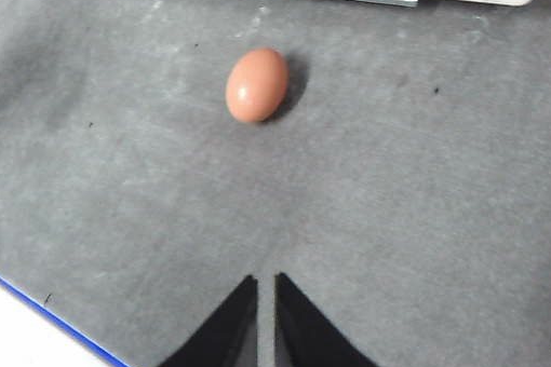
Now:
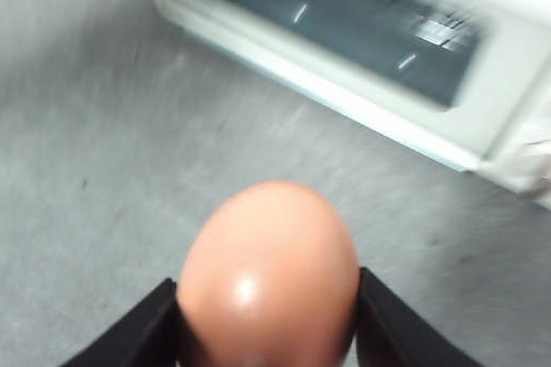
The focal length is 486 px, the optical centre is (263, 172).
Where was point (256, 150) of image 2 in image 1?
[228, 55]
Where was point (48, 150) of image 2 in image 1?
[60, 108]
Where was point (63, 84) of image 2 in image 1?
[67, 54]
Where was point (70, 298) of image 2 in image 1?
[87, 217]
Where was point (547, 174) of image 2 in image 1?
out of view
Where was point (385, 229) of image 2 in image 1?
[352, 85]
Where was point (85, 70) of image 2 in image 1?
[83, 37]
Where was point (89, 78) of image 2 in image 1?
[86, 42]
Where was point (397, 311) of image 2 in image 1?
on the gripper
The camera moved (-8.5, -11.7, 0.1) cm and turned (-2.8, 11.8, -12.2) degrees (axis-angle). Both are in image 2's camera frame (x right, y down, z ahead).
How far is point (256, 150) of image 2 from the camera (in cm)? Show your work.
In image 1: (228, 55)
Lens distortion: small
Without the rotation = (228, 55) rotated by (2.8, -11.8, 12.2) degrees = (154, 10)
Shift in y = 10 - 150 = -140 px
Pixels from centre = 10 - 172 = -162 px
Depth = (focal length * move down - pixels from centre * move ahead) / shift = (486 * (-11.7) - (-162) * 0.1) / (-140) = (-5686.2 - (-16.2)) / (-140) = -5670 / (-140) = 40.5 cm
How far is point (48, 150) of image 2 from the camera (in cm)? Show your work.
In image 1: (60, 108)
Lens distortion: small
Without the rotation = (60, 108) rotated by (2.8, -11.8, 12.2) degrees = (-49, 16)
Shift in y = 16 - 150 = -134 px
Pixels from centre = 16 - 172 = -156 px
Depth = (focal length * move down - pixels from centre * move ahead) / shift = (486 * (-11.7) - (-156) * 0.1) / (-134) = (-5686.2 - (-15.6)) / (-134) = -5670.6 / (-134) = 42.3 cm
